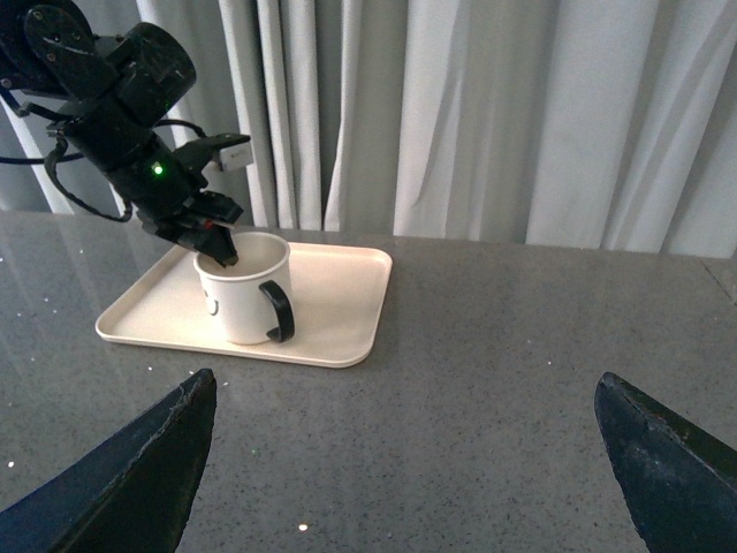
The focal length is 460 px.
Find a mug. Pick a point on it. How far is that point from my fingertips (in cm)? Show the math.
Where the fingertips would meet: at (404, 385), depth ≈ 10.0 cm
Mug: at (249, 293), depth ≈ 42.8 cm
Forward = object depth - fingertip depth = 42.8 - 10.0 = 32.8 cm
Right of the fingertips ≈ -11.9 cm
Down from the fingertips ≈ -1.2 cm
Total distance = sqrt(forward^2 + right^2 + down^2) = sqrt(32.8^2 + (-11.9)^2 + (-1.2)^2) = 34.9 cm
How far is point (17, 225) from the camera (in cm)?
74.1
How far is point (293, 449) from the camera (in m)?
0.36
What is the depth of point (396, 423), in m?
0.39
